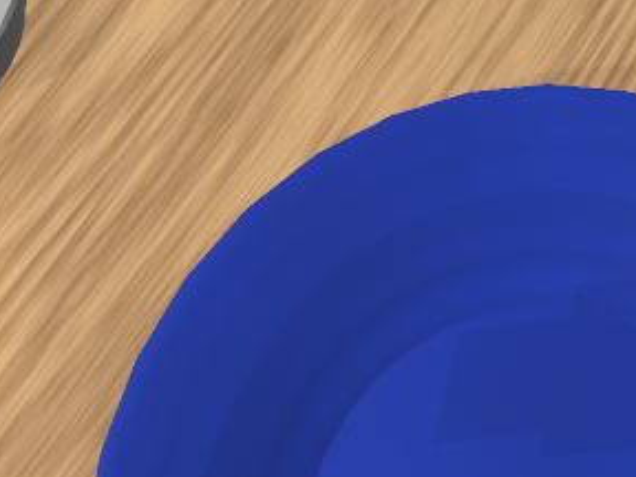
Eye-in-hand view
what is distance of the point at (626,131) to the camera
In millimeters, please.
212 mm.

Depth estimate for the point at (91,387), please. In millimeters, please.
202 mm.

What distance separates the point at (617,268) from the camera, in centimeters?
22.1 cm.

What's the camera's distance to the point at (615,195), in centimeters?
21.6 cm.

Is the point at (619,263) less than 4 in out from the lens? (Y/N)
N.

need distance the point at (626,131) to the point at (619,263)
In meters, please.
0.027 m.

